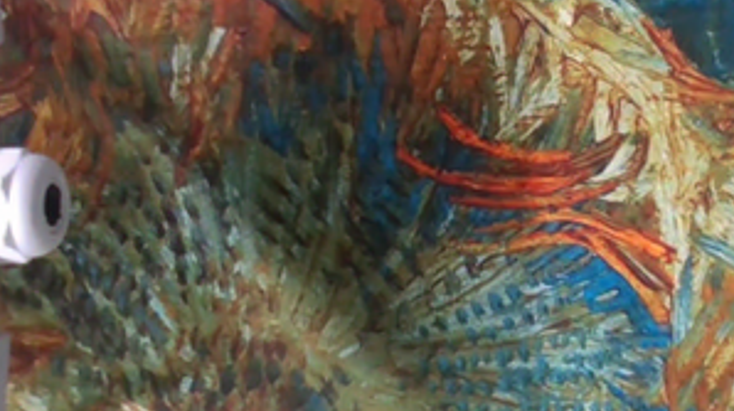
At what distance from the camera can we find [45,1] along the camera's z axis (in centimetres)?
43.7

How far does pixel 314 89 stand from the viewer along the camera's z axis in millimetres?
427

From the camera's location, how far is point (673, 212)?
0.410 m

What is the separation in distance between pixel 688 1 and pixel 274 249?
0.599 feet

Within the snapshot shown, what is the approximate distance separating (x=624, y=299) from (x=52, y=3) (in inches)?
9.50

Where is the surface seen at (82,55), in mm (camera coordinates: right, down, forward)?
(-105, -57, 437)

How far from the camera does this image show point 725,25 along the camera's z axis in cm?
40.4

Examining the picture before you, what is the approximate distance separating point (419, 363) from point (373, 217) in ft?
0.189

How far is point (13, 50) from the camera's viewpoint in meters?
0.442

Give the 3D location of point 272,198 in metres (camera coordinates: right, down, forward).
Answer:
(-0.035, -0.003, 0.430)

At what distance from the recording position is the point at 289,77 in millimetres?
428

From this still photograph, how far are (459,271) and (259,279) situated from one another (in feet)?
0.247

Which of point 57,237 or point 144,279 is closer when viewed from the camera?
point 57,237

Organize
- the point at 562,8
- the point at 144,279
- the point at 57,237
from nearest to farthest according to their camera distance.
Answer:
the point at 57,237
the point at 562,8
the point at 144,279

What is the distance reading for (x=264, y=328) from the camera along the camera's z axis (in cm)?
43.3

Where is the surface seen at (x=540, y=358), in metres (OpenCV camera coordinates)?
(0.065, 0.058, 0.419)

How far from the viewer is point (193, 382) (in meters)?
0.438

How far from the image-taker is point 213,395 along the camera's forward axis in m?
0.437

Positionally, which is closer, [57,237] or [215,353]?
[57,237]

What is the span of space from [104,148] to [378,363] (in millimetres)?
131

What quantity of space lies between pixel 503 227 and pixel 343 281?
0.064m

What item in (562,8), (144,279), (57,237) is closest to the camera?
(57,237)

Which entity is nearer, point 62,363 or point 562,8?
point 562,8
